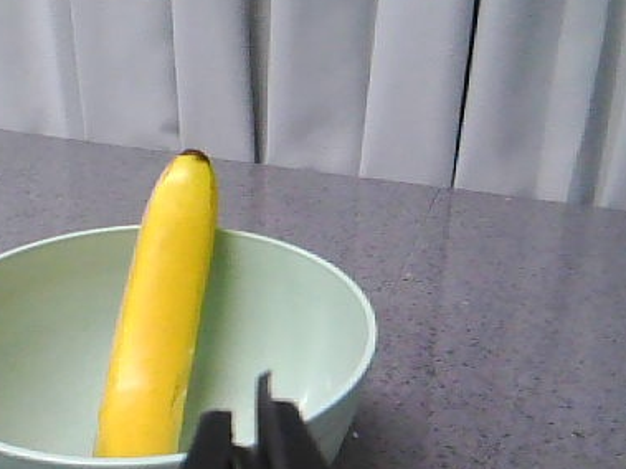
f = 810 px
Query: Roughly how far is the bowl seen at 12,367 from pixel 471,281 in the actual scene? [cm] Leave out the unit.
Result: 34.6
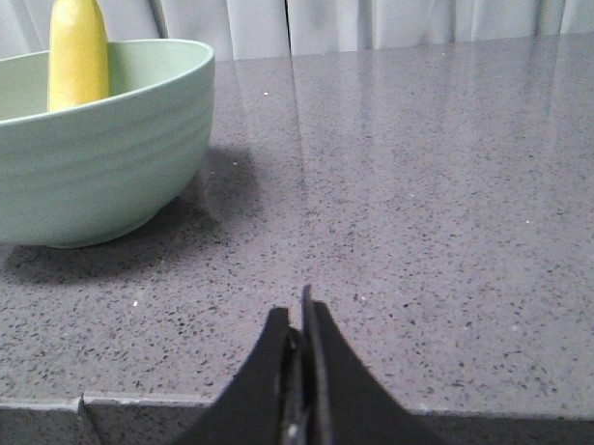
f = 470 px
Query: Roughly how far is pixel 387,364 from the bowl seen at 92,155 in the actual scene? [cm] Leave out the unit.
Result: 16.4
